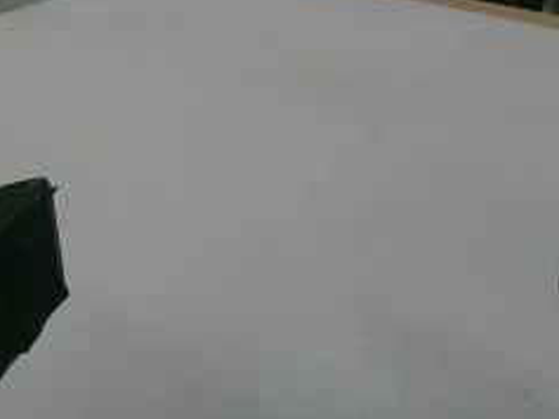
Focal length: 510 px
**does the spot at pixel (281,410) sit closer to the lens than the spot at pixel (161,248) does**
yes

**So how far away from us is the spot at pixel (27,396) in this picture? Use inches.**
5.8

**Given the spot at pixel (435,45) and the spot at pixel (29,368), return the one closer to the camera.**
spot at pixel (29,368)

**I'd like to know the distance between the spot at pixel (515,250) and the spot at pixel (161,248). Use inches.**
5.3

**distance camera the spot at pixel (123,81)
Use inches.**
11.9

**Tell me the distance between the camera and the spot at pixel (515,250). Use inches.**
7.8

